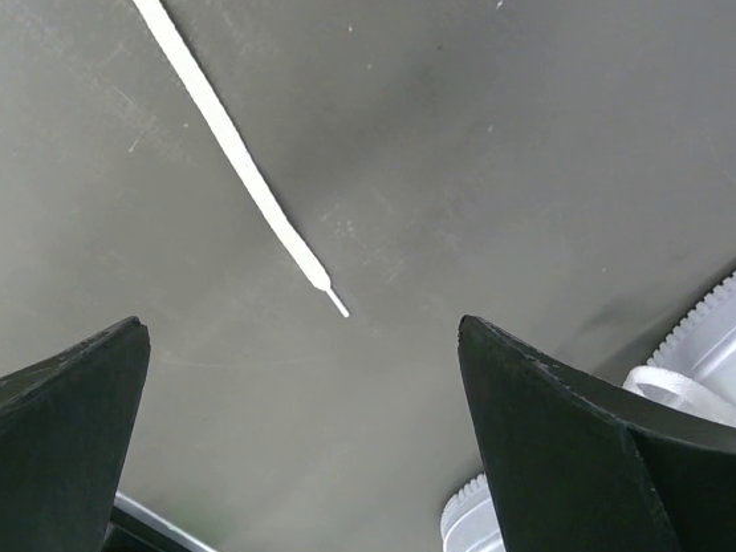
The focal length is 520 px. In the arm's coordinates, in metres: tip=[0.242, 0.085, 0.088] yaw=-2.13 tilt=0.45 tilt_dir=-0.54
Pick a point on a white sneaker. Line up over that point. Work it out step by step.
White sneaker: at (691, 376)
Going straight down, the gripper lands at: (306, 230)
Offset right in the image ≈ 0.164 m
Offset up in the image ≈ -0.051 m
Image right, in the arm's axes = (cos(yaw), sin(yaw)) = (cos(-2.13), sin(-2.13)) = (-0.531, -0.848)
Image up, in the arm's axes = (-sin(yaw), cos(yaw)) = (0.848, -0.531)
Move = offset right × image right + offset up × image up = 0.164 × (-0.531, -0.848) + (-0.051) × (0.848, -0.531) = (-0.130, -0.112) m
Goal = tip + move = (0.242, 0.085) + (-0.130, -0.112) = (0.112, -0.027) m
Length of the move = √((-0.130)² + (-0.112)²) = 0.172 m
Lined up to begin with (within 0.02 m)? 0.172 ≥ 0.02, so no
